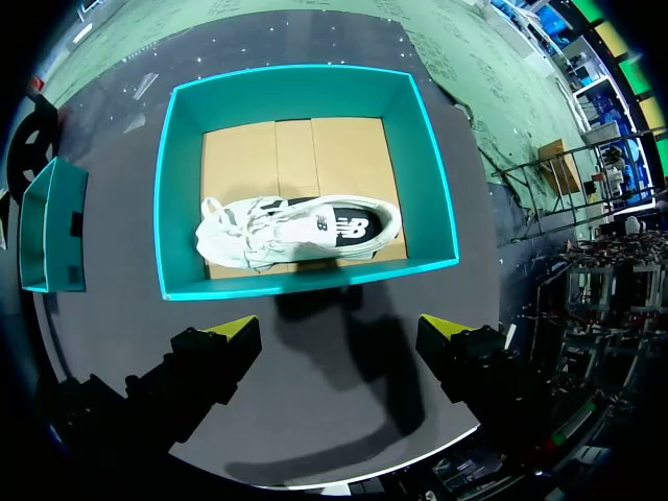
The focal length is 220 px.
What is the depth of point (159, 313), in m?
0.298
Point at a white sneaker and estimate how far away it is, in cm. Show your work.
Pixel: (256, 234)
Endpoints: (297, 200), (299, 260)
Apparent size = √((299 − 297)² + (260 − 200)²) = 60 px
Physical size ≈ 7.5 cm
Depth = focal length × physical size / apparent size = 220 × 7.5 / 60 = 27.5 cm
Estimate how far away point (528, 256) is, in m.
1.463
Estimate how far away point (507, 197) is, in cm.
144.7
